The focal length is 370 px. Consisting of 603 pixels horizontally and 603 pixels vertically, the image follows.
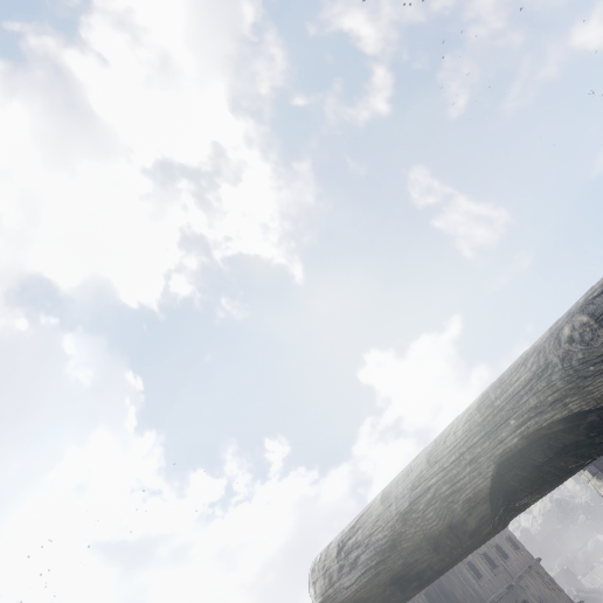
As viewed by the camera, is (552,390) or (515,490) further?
(515,490)

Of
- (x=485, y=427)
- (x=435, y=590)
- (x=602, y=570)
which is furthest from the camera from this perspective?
(x=602, y=570)

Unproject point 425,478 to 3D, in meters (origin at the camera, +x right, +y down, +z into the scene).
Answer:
(0.59, 0.82, 1.83)

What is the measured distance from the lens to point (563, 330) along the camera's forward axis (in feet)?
4.89

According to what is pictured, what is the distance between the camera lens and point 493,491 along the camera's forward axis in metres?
1.62

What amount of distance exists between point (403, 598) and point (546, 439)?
3.72 ft

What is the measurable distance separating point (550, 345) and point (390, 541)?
3.94 ft

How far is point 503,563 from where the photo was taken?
25801 millimetres

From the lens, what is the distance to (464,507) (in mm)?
1668

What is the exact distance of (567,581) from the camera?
71.3 metres

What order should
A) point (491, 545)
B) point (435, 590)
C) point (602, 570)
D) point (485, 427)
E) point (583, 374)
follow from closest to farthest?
1. point (583, 374)
2. point (485, 427)
3. point (435, 590)
4. point (491, 545)
5. point (602, 570)

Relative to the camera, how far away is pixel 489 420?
164cm

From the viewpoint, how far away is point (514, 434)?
1549 millimetres

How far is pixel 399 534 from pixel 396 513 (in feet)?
0.28

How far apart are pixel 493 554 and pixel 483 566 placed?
2.09 m

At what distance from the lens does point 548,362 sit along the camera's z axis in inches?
59.0

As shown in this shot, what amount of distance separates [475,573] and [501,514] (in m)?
28.7

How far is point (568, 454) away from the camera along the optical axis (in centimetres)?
155

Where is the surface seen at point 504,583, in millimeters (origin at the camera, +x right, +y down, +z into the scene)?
(12397, 17047, 24224)

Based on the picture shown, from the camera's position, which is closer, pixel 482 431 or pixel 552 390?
pixel 552 390

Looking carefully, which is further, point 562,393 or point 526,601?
point 526,601

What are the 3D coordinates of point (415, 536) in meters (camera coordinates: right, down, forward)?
(0.53, 1.07, 1.81)

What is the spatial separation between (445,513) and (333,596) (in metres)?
0.89
